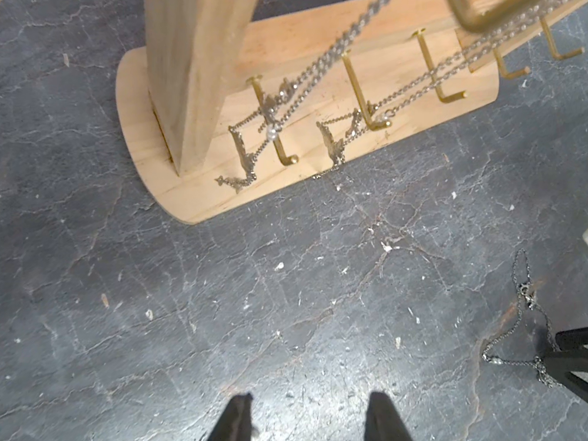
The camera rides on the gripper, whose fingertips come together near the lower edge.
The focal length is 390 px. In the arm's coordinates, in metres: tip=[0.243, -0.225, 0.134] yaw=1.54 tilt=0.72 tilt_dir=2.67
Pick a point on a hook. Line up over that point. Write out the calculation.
Hook: pixel (448, 100)
Where the gripper would land: (225, 342)
Offset right in the image ≈ 0.137 m
Offset up in the image ≈ 0.137 m
Image right, in the arm's axes = (cos(yaw), sin(yaw)) = (cos(1.54), sin(1.54)) = (0.031, 1.000)
Image up, in the arm's axes = (-sin(yaw), cos(yaw)) = (-1.000, 0.031)
Move = offset right × image right + offset up × image up = 0.137 × (0.031, 1.000) + 0.137 × (-1.000, 0.031) = (-0.133, 0.141) m
New position = tip + move = (0.243, -0.225) + (-0.133, 0.141) = (0.110, -0.084) m
Length of the move = √((-0.133)² + 0.141²) = 0.194 m
Lined up before the move (within 0.02 m)? 0.194 ≥ 0.02, so no
